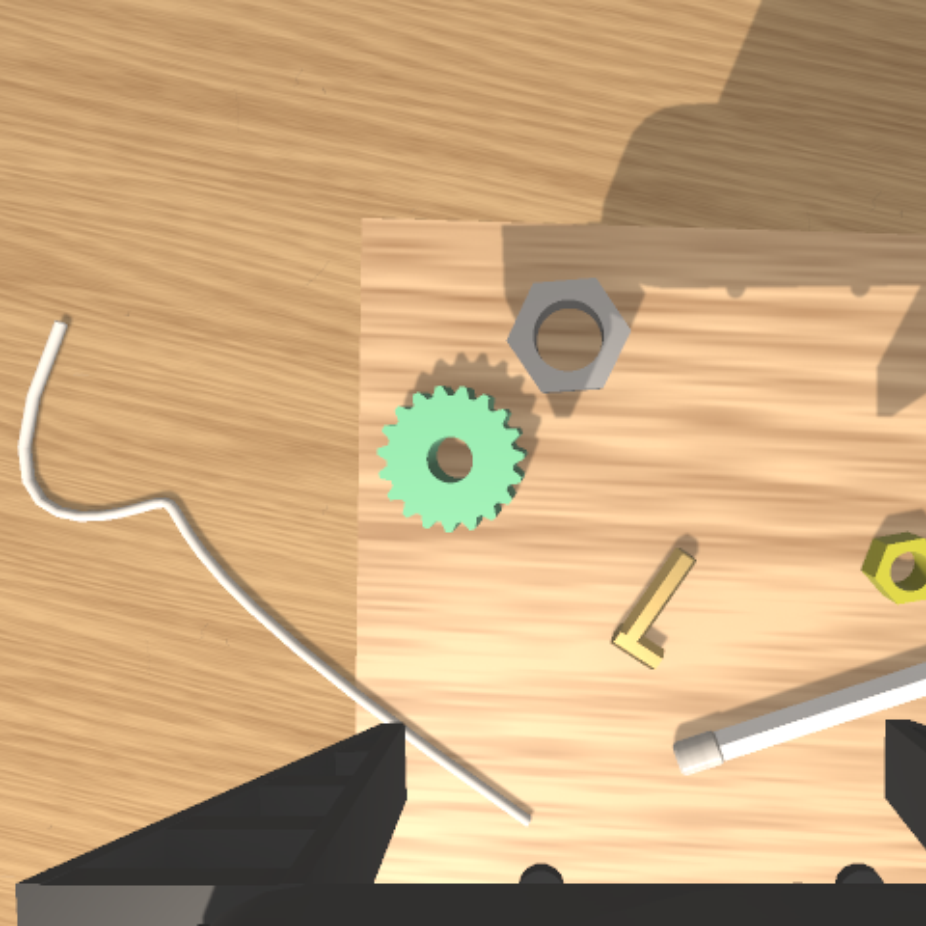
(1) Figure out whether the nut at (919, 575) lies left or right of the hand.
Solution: In this image, the nut at (919, 575) sits on the gripper's right.
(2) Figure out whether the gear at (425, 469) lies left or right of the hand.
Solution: In this image, the gear at (425, 469) sits on the gripper's left.
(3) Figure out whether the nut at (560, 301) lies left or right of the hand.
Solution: In this image, the nut at (560, 301) sits on the gripper's left.
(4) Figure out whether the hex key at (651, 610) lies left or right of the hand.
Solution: In this image, the hex key at (651, 610) sits on the gripper's right.
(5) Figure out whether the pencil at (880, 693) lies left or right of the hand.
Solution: In this image, the pencil at (880, 693) sits on the gripper's right.
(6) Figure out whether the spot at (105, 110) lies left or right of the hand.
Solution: In this image, the spot at (105, 110) sits on the gripper's left.
